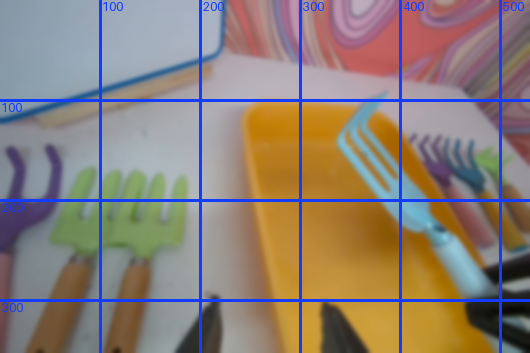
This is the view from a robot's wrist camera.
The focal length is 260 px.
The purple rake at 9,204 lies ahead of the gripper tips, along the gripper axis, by 14.8 cm.
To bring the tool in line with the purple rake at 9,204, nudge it left.
